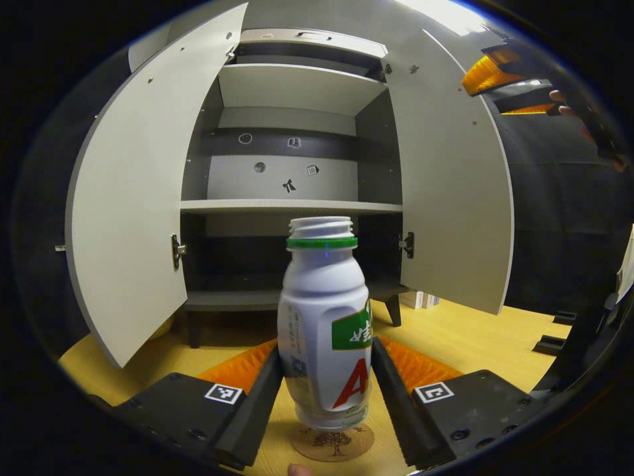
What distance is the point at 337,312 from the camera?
0.098 meters

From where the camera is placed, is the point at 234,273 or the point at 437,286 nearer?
the point at 437,286

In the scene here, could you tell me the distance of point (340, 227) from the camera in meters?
0.107

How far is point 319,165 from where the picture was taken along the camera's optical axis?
2.037ft

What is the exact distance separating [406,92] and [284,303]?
0.529 meters

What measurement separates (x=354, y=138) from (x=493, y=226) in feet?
1.938

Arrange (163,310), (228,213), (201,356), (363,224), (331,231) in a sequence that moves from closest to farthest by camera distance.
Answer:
(331,231), (163,310), (201,356), (228,213), (363,224)

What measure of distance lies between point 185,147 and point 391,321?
589 mm

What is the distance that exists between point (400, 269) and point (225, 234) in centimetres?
44.5

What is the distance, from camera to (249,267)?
1.800ft

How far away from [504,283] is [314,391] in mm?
279

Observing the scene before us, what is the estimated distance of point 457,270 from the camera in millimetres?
284

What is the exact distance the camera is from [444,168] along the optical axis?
0.298 m

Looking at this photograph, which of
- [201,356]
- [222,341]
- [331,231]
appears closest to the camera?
[331,231]

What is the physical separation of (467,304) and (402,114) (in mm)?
459

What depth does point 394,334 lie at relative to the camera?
398 millimetres

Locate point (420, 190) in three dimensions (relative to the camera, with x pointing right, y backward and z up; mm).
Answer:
(196, -358, 105)

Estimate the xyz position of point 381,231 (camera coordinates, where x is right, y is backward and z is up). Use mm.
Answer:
(157, -499, 20)

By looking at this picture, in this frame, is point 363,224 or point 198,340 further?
point 363,224

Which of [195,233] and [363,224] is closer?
[195,233]

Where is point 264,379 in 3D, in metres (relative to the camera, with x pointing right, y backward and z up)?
(-0.029, -0.086, -0.084)

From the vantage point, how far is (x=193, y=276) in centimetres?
40.3

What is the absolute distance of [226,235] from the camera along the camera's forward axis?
52.8 cm
